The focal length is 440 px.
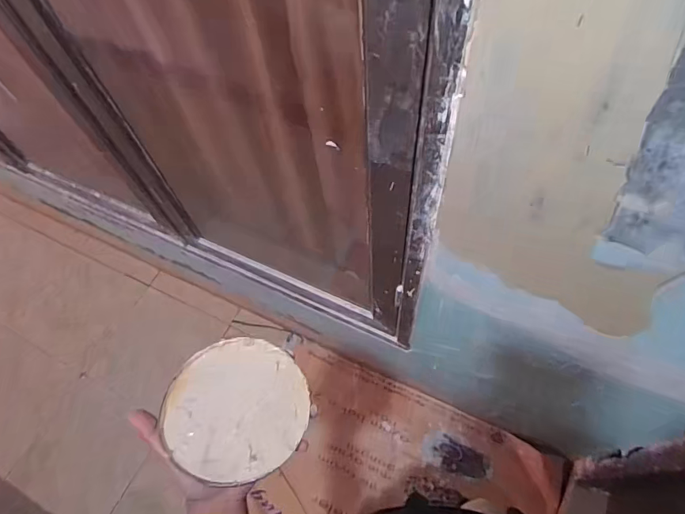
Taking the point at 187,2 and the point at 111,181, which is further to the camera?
the point at 111,181

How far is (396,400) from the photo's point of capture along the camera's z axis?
1.467 meters

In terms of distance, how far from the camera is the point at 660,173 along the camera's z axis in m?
0.426

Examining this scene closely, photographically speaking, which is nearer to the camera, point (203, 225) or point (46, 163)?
point (203, 225)

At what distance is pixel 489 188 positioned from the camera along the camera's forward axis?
55.7 centimetres

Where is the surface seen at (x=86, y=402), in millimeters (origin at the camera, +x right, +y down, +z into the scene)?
(-880, 499, 1525)

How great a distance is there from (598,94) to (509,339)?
0.582 meters

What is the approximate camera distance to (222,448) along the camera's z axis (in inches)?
17.07

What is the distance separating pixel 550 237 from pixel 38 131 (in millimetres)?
1605

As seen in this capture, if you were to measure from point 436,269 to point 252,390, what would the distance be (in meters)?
0.431

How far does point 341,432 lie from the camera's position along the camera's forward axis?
144.2cm

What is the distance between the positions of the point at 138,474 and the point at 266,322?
0.632 metres

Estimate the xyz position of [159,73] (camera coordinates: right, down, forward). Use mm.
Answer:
(-415, -415, 1007)

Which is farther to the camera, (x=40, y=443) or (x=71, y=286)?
(x=71, y=286)

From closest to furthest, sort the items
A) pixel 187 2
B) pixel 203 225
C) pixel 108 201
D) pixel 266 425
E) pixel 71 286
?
pixel 266 425 < pixel 187 2 < pixel 203 225 < pixel 108 201 < pixel 71 286

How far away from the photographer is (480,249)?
67.4 cm

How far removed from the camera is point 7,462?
1.441 meters

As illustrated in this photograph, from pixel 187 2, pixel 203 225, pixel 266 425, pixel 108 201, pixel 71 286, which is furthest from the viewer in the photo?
pixel 71 286

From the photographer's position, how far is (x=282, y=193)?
132.4 cm

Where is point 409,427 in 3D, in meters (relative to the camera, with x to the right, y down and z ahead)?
(0.218, 0.552, 1.436)

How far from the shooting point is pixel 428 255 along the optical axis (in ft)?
2.480

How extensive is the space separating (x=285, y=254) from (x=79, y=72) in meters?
0.809

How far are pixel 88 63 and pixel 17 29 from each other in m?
0.112
